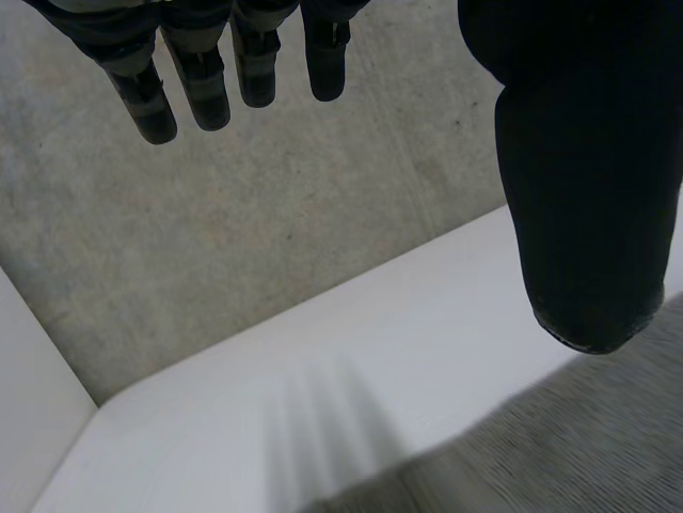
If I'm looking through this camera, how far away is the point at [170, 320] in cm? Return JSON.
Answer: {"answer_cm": 61.3}
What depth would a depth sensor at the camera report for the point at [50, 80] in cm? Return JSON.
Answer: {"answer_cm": 52.4}
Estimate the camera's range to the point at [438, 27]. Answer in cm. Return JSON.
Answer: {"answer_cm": 60.6}
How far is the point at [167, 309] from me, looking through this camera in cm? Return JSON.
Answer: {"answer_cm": 60.9}
